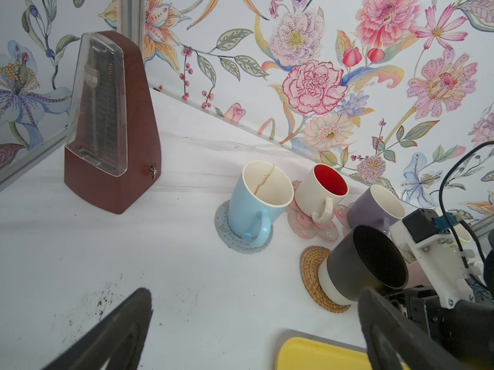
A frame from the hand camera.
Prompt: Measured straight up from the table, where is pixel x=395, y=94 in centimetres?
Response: 22.2cm

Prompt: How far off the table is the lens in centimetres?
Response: 30.4cm

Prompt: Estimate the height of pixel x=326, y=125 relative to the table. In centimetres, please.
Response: 8.2cm

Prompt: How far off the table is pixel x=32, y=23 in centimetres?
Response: 12.7cm

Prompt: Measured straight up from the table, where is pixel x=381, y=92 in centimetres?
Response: 21.2cm

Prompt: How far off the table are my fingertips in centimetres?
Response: 20.9cm

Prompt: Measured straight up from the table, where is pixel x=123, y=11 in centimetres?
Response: 12.6cm

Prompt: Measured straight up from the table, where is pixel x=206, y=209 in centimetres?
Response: 0.0cm

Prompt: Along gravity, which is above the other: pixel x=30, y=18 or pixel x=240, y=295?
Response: pixel x=30, y=18

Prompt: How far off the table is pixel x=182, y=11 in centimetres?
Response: 16.9cm

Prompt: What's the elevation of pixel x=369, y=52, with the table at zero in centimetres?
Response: 26.9cm

